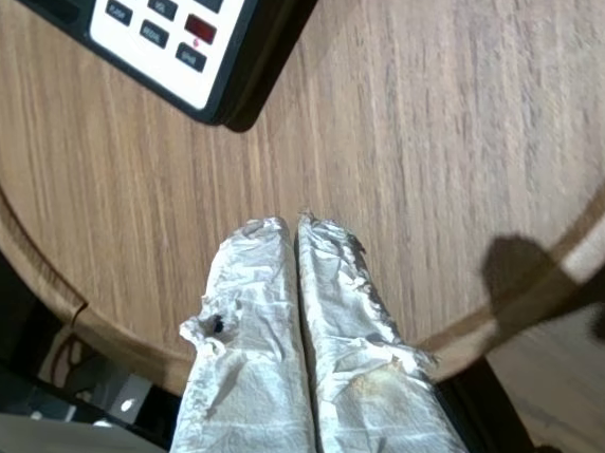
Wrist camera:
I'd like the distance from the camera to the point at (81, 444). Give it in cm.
44.8 cm.
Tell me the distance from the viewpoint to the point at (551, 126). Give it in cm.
26.8 cm.
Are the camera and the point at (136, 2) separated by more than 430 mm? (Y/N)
N.
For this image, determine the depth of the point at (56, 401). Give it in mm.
602 mm.
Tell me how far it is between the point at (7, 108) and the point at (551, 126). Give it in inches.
11.4 in.
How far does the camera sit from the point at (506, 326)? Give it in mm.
275 mm.
